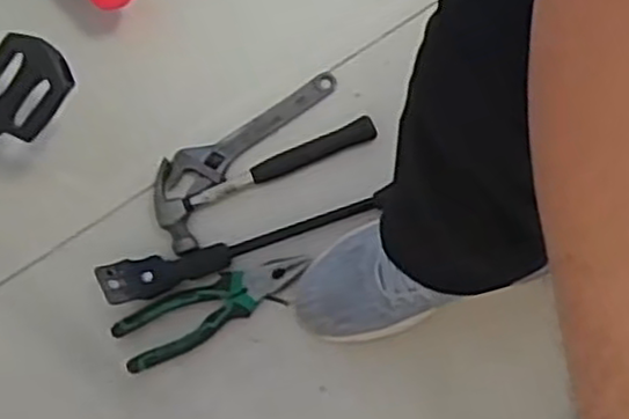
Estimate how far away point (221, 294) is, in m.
0.761
